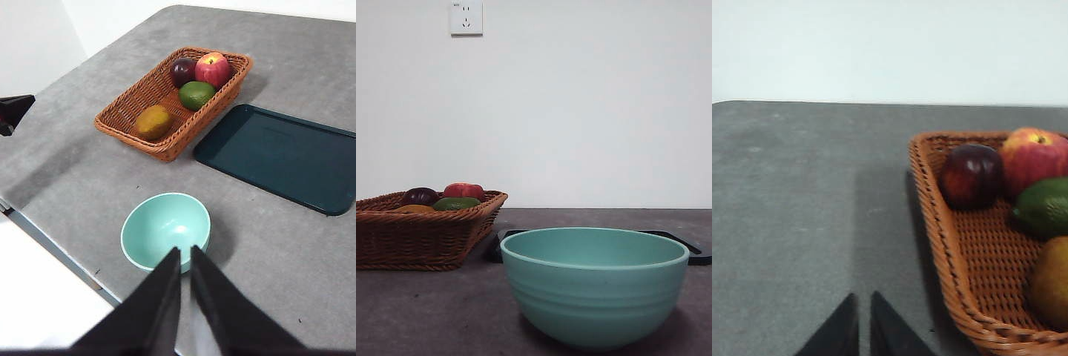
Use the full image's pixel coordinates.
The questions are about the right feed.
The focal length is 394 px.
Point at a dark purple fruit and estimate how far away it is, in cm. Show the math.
Location: (971, 175)
Opposite edges: (971, 144), (971, 209)
Size in the image = 209 - 144 = 65 px
Actual size ≈ 6.5 cm
Depth = focal length · actual size / size in the image = 394 · 6.5 / 65 = 39.4 cm
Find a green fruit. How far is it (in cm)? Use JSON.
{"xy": [1061, 206], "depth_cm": 33.8}
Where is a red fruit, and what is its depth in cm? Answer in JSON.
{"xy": [1038, 156], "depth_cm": 37.6}
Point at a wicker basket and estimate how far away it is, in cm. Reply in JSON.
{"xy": [962, 286], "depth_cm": 24.0}
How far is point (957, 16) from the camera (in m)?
0.65
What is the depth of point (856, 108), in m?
0.71
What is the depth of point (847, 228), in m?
0.40
